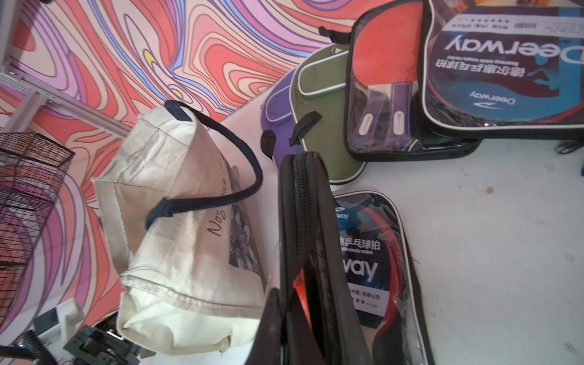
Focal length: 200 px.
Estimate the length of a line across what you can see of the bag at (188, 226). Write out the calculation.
Physical size ~ 22.1 cm
Edges: (106, 234), (246, 221)
Size in the image = sqrt((246 - 106)**2 + (234 - 221)**2) = 141 px
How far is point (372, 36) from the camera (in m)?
0.35
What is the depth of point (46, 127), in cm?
56.8
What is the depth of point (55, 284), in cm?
50.6
